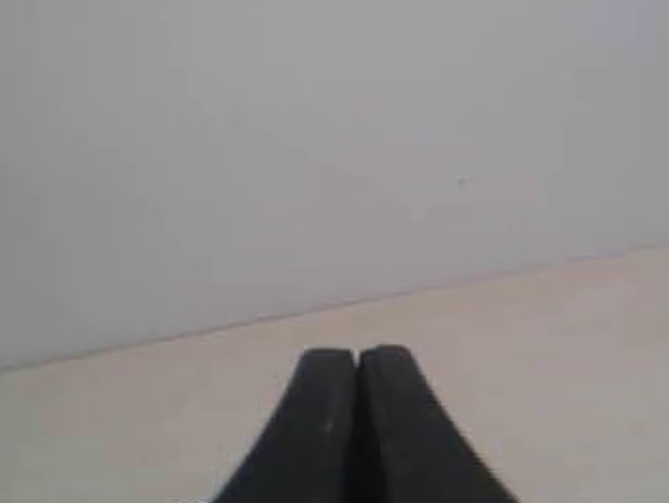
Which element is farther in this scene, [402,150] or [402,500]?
[402,150]

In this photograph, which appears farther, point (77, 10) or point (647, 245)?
point (647, 245)

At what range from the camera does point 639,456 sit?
500 millimetres

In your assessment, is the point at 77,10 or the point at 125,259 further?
the point at 125,259

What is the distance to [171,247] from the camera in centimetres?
69.6

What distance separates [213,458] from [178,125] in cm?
22.6

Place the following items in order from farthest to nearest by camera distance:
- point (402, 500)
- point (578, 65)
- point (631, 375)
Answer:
point (578, 65)
point (631, 375)
point (402, 500)

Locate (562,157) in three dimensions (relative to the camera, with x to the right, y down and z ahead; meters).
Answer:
(0.165, -0.068, 0.675)

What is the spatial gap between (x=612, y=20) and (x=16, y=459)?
0.481 metres

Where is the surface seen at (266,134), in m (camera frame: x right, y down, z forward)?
(-0.048, -0.082, 0.657)

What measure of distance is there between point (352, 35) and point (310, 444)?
558mm

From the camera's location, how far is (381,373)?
0.109m

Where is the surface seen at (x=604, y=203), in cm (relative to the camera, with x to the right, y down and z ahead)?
(20.0, -3.5, 69.4)

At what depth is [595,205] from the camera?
69.4cm

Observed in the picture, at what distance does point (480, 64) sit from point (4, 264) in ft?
1.221

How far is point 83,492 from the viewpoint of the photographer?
561mm

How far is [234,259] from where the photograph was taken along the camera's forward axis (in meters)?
0.702

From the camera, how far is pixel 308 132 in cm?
65.8

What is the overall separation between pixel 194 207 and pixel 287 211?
0.222 ft

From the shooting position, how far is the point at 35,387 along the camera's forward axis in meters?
0.700

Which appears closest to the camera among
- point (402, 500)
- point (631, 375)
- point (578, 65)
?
point (402, 500)

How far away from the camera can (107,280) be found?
0.706 m

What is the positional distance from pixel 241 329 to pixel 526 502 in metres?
0.299
